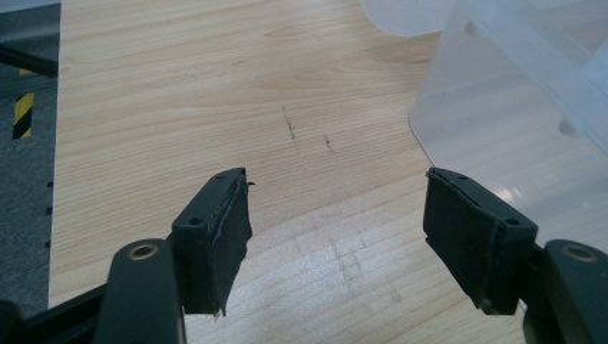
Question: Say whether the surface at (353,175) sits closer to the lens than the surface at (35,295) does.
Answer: Yes.

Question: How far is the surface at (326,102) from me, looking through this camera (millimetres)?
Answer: Approx. 224 mm.

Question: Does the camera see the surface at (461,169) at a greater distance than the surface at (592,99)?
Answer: Yes.

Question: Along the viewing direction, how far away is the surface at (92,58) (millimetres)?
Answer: Approx. 241 mm.

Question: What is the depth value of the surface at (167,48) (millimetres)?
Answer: Approx. 249 mm.

